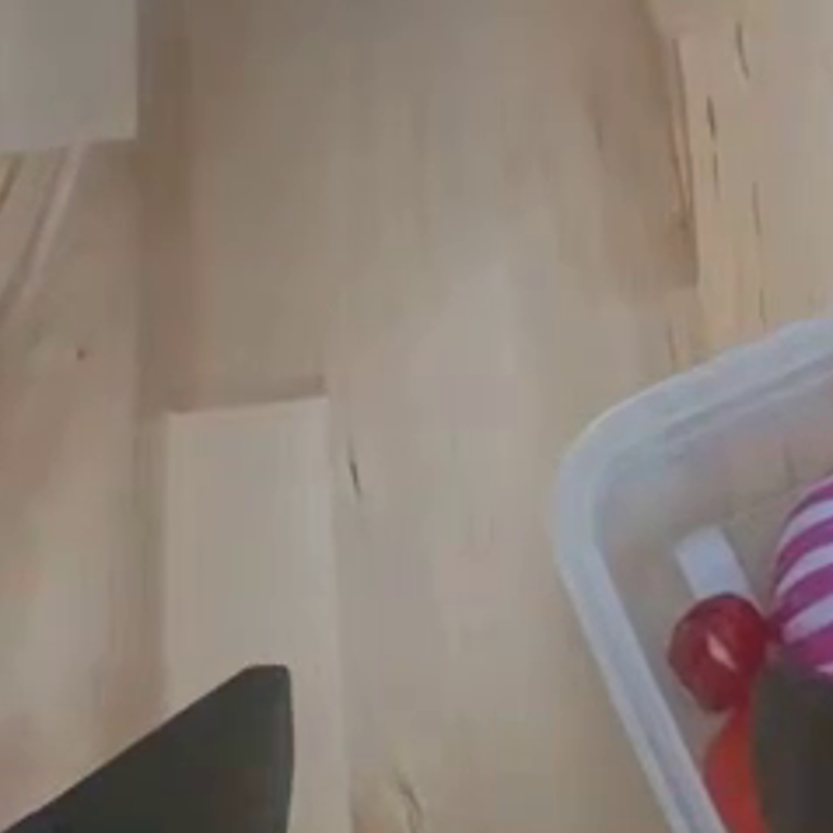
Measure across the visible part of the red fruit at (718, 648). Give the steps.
True size ≈ 2.2 cm
Opposite edges: (697, 697), (741, 598)
Size in pixels = √((741 - 697)² + (697 - 598)²) = 108 px
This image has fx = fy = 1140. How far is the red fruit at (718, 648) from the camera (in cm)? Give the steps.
Depth = focal length × true size / size in pixels = 1140 × 2.2 / 108 = 23.2 cm
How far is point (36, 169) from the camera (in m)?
0.298
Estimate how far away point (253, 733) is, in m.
0.088
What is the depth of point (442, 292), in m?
0.280
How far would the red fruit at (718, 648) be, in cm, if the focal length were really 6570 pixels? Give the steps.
Depth = focal length × true size / size in pixels = 6570 × 2.2 / 108 = 133.8 cm
